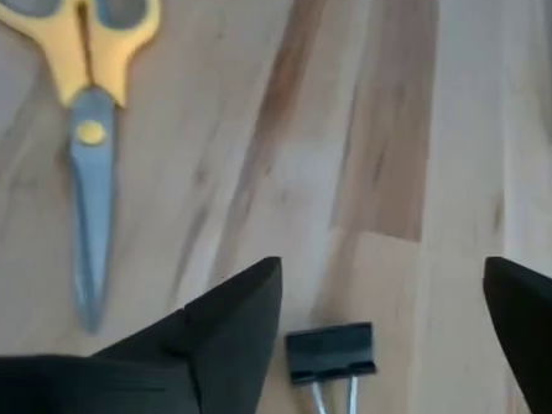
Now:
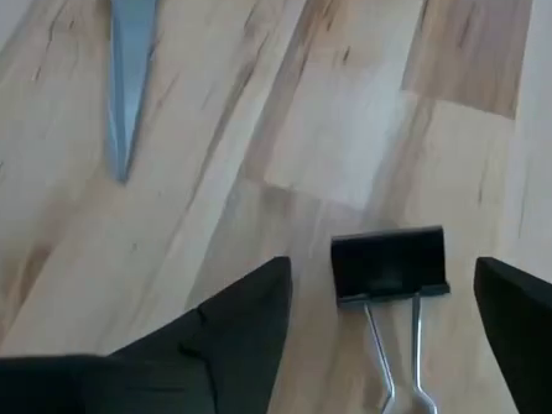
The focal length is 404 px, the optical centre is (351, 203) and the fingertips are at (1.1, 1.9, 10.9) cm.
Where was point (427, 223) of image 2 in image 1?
[360, 320]
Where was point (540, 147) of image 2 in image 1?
[440, 265]
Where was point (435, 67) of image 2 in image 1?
[356, 205]
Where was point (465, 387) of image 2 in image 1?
out of view
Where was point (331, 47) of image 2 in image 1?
[270, 191]
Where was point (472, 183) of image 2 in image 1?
[390, 300]
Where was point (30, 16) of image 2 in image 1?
out of view
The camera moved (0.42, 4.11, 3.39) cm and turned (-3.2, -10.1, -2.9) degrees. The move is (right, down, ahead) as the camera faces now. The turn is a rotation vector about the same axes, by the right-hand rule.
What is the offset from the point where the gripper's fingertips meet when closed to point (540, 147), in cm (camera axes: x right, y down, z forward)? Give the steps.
Same point in image 1: (440, 265)
Lens distortion: small
Corrected for the turn = (440, 265) rotated by (3.2, 10.1, 2.9) degrees = (515, 251)
Shift in y = 251 - 147 = 104 px
Pixels from centre = 251 - 203 = 48 px
Depth = (focal length * move down - pixels from centre * move ahead) / shift = (404 * 4.11 - 48 * 3.39) / 104 = (1660.44 - 162.72) / 104 = 1497.72 / 104 = 14.4 cm
Right of the camera = (x - centre x) * depth / focal length = (540 - 351) * 14.4 / 404 = 6.7 cm
Down from the camera = (y - centre y) * depth / focal length = (147 - 203) * 14.4 / 404 = -2.0 cm
Offset = (right, down, depth) - fingertips = (6.7, -2.0, 14.4) - (1.1, 1.9, 10.9) = (5.6, -3.9, 3.5) cm
Would the fingertips close on that exact spot? no
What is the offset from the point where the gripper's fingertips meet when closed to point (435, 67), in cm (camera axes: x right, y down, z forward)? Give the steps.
Same point in image 1: (356, 205)
Lens distortion: small
Corrected for the turn = (356, 205) rotated by (3.2, 10.1, 2.9) degrees = (429, 184)
Shift in y = 184 - 67 = 117 px
Pixels from centre = 184 - 203 = -19 px
Depth = (focal length * move down - pixels from centre * move ahead) / shift = (404 * 4.11 - (-19) * 3.39) / 117 = (1660.44 - (-64.41)) / 117 = 1724.85 / 117 = 14.7 cm
Right of the camera = (x - centre x) * depth / focal length = (435 - 351) * 14.7 / 404 = 3.1 cm
Down from the camera = (y - centre y) * depth / focal length = (67 - 203) * 14.7 / 404 = -4.9 cm
Offset = (right, down, depth) - fingertips = (3.1, -4.9, 14.7) - (1.1, 1.9, 10.9) = (2.0, -6.8, 3.8) cm
Would the fingertips close on that exact spot? no
